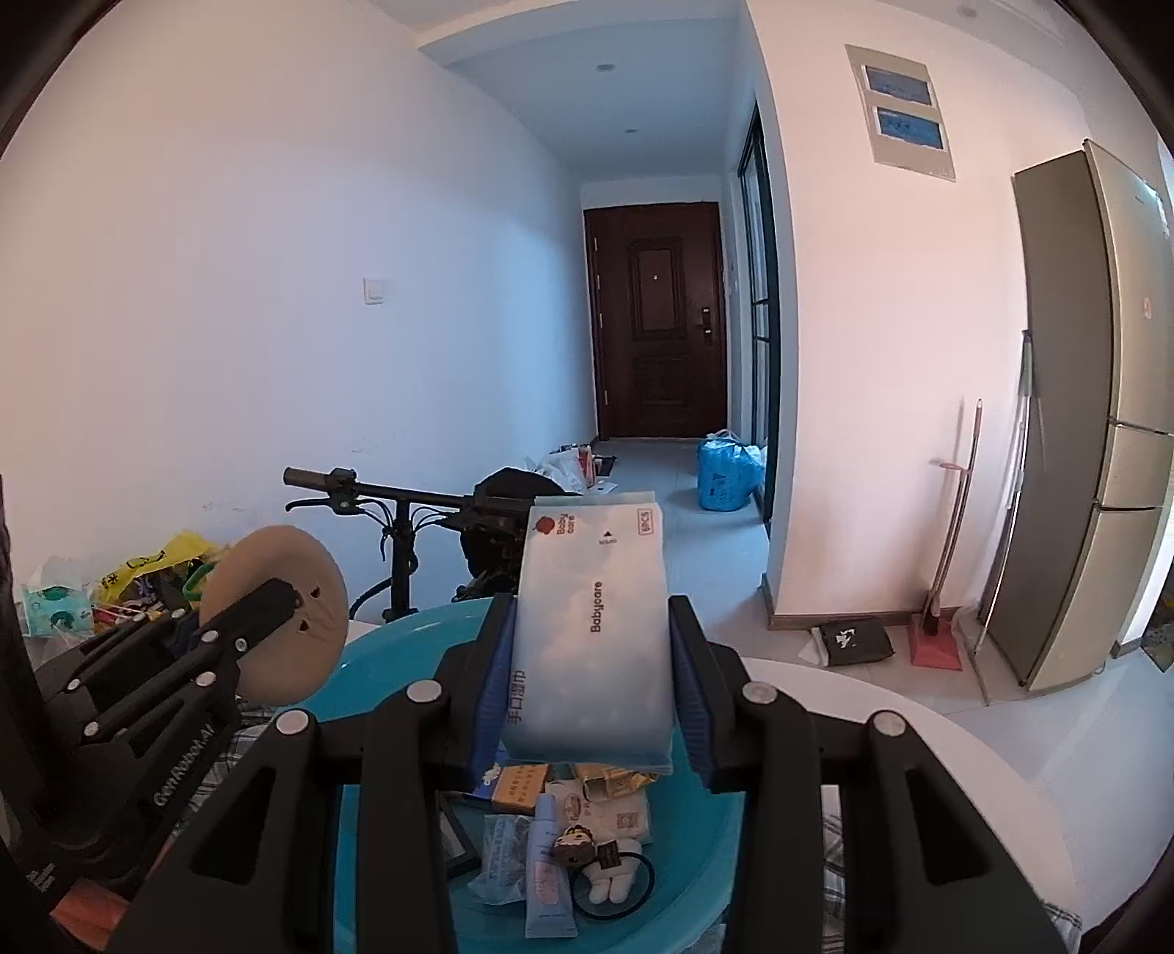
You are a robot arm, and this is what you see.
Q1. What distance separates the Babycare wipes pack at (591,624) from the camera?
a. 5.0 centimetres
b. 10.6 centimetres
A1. b

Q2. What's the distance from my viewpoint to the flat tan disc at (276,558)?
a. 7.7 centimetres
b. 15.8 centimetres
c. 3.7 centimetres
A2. b

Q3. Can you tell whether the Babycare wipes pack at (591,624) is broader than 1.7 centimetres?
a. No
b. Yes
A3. b

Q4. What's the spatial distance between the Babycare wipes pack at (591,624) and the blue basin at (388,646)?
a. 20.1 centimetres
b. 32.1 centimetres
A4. b

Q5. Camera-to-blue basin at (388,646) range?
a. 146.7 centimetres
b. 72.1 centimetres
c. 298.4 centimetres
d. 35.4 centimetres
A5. d

